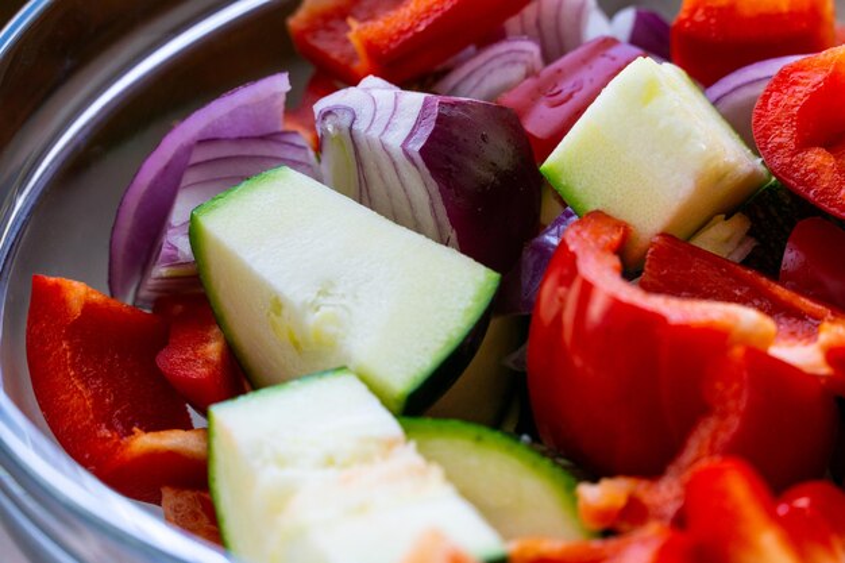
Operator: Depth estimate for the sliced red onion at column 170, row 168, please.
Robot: Approximately 25.9 cm.
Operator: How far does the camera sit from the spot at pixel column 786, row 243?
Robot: Approximately 23.4 cm.
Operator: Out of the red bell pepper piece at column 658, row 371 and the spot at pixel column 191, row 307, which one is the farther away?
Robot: The spot at pixel column 191, row 307.
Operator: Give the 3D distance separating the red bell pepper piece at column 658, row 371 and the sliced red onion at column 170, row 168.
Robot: Approximately 9.5 cm.
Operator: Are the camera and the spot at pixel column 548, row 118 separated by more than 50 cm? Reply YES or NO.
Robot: NO.
